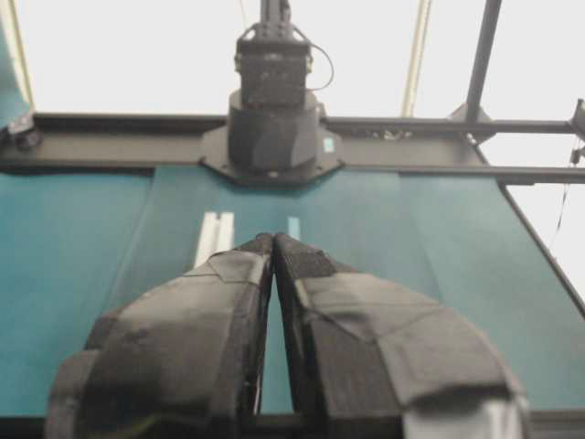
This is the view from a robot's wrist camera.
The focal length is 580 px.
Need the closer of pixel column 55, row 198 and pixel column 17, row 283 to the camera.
Pixel column 17, row 283

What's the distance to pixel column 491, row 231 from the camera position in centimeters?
About 62.6 cm

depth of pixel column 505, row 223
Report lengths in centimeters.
About 64.0 cm

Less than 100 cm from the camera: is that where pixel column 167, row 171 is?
Yes

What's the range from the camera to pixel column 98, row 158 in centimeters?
About 71.7 cm

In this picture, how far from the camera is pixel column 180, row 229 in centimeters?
About 59.2 cm

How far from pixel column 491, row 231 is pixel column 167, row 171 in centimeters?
About 37.6 cm

